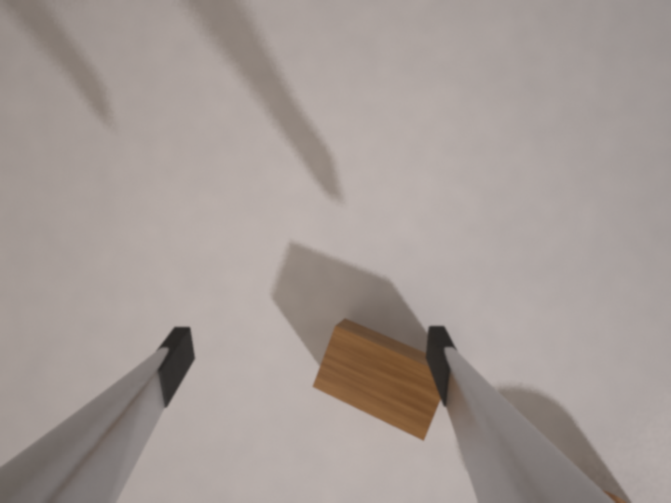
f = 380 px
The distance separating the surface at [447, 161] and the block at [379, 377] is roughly ten centimetres.
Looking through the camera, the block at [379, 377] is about sixteen centimetres away.
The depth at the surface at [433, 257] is eighteen centimetres.
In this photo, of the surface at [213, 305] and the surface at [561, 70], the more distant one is the surface at [213, 305].
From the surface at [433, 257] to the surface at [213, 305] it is twelve centimetres.
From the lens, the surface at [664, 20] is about sixteen centimetres away.
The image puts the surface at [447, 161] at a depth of eighteen centimetres.
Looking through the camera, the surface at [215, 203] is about twenty-one centimetres away.
